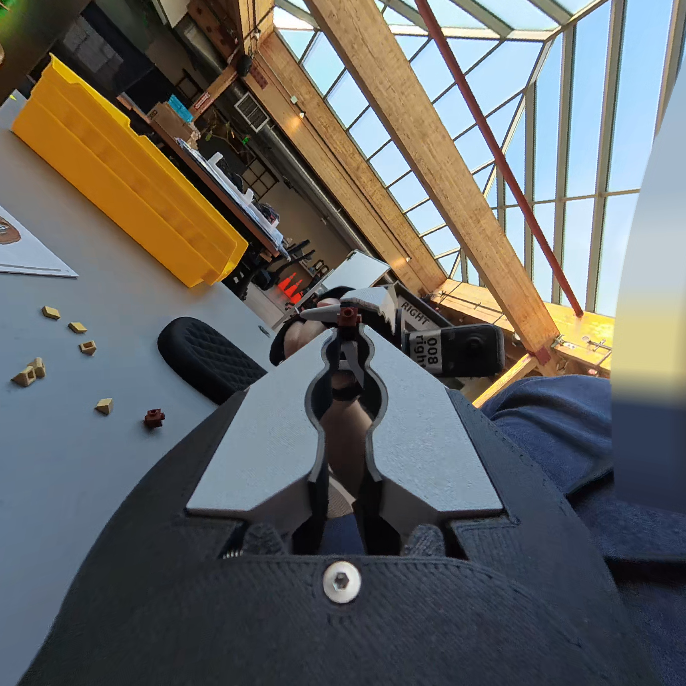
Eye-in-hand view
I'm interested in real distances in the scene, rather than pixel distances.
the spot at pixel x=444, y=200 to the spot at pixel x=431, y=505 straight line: 5.10m
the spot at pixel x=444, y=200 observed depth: 4.53m
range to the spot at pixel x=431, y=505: 0.06m
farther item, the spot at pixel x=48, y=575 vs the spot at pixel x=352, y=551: The spot at pixel x=352, y=551
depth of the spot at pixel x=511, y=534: 0.06m
